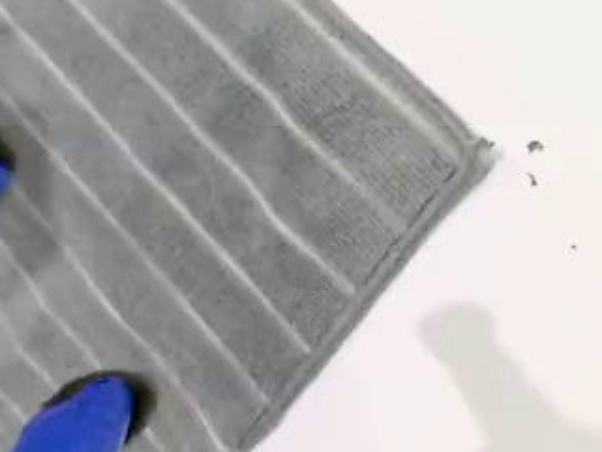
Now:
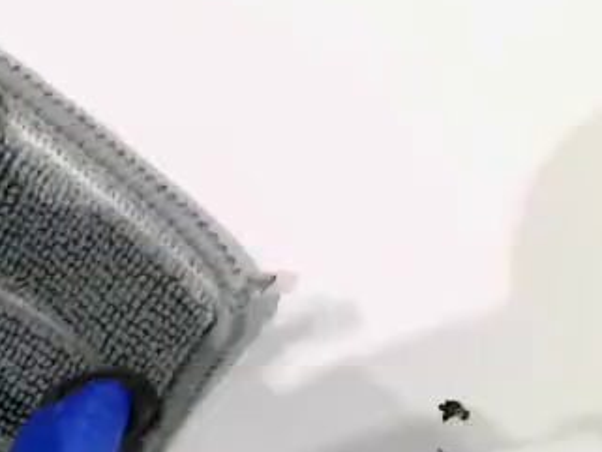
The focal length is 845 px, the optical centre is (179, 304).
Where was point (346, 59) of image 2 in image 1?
[544, 29]
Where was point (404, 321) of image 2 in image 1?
[573, 184]
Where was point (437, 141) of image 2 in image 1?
[596, 71]
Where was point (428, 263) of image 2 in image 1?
[590, 145]
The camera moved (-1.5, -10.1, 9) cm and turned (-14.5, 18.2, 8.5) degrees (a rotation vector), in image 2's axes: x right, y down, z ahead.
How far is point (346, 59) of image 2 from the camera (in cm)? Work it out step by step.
Same point in image 1: (544, 29)
Lens distortion: small
Without the rotation = (544, 29) rotated by (14.5, -18.2, -8.5) degrees = (219, -238)
Disparity in y = -238 - 59 = -297 px
Pixels from centre = -238 - 304 = -542 px
Depth = (focal length · move down - pixels from centre · move ahead) / disparity = (845 · (-10.1) - (-542) · 9) / (-297) = (-8534.5 - (-4878)) / (-297) = -3656.5 / (-297) = 12.3 cm
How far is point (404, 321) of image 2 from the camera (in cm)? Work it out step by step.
Same point in image 1: (573, 184)
Lens distortion: small
Without the rotation = (573, 184) rotated by (14.5, -18.2, -8.5) degrees = (260, -65)
Disparity in y = -65 - 321 = -386 px
Pixels from centre = -65 - 304 = -369 px
Depth = (focal length · move down - pixels from centre · move ahead) / disparity = (845 · (-10.1) - (-369) · 9) / (-386) = (-8534.5 - (-3321)) / (-386) = -5213.5 / (-386) = 13.5 cm
